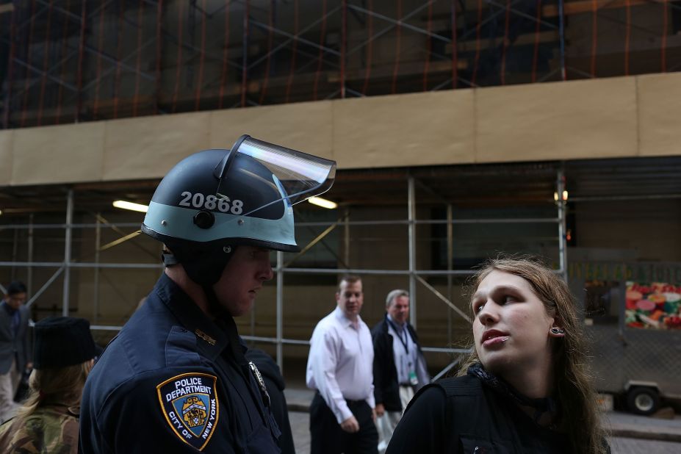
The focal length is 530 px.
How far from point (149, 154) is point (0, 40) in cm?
585

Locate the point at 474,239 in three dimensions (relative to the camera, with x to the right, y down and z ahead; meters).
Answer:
(2.99, 0.29, 11.80)

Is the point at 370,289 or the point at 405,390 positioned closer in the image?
the point at 405,390

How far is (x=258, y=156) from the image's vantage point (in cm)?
188

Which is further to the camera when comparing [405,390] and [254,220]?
[405,390]

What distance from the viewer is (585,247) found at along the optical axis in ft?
34.9

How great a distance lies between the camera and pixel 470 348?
2.13 metres

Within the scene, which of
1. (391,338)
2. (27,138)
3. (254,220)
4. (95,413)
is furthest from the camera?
(27,138)

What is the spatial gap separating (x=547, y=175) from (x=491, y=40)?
2.49 m

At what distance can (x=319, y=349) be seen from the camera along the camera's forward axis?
498cm

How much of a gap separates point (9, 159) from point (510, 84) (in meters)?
9.58

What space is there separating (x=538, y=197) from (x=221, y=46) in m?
7.13

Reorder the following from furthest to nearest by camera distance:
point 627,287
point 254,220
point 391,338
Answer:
point 627,287
point 391,338
point 254,220

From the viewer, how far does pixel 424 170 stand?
8.20 meters

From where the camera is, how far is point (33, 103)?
1233cm

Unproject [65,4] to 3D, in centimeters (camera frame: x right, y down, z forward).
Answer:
(-611, -493, 1177)

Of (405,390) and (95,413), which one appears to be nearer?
(95,413)

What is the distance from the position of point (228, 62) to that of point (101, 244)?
22.3 ft

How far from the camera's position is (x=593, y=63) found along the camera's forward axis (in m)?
8.13

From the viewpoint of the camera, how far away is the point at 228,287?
1.67m

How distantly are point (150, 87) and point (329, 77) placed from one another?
4.35m

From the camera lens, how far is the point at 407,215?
38.7 ft

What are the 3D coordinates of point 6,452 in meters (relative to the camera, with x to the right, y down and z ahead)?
(-1.40, 0.95, 2.24)
